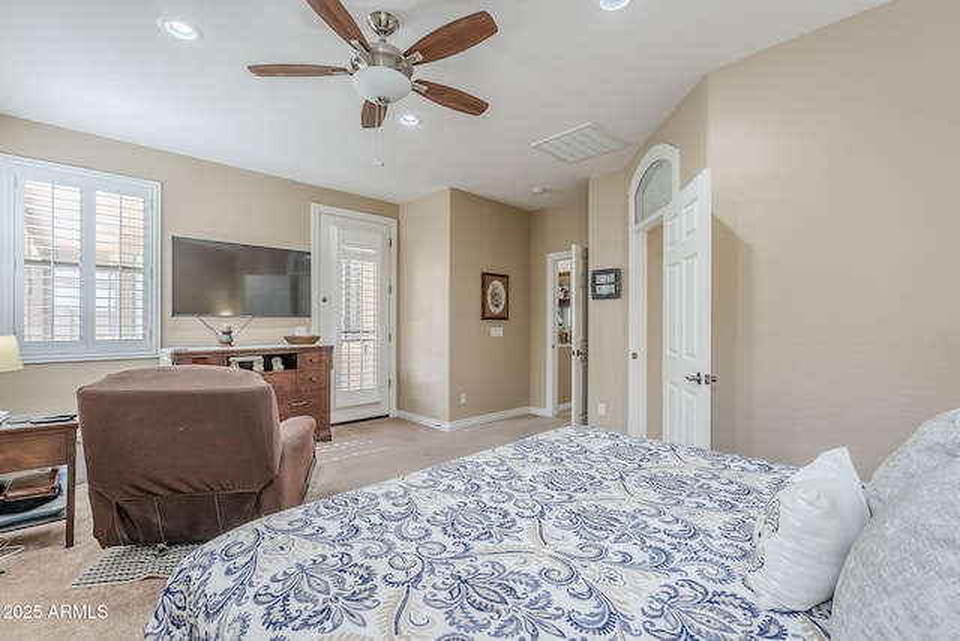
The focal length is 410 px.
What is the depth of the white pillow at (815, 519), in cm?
84.2
